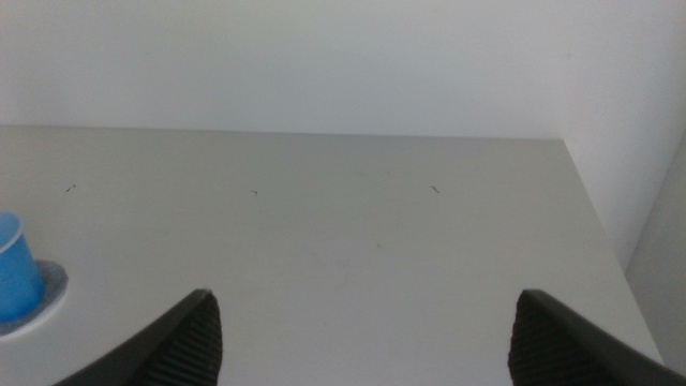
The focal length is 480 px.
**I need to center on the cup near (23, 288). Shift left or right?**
left

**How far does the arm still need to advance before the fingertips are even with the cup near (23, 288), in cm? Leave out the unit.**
25.9

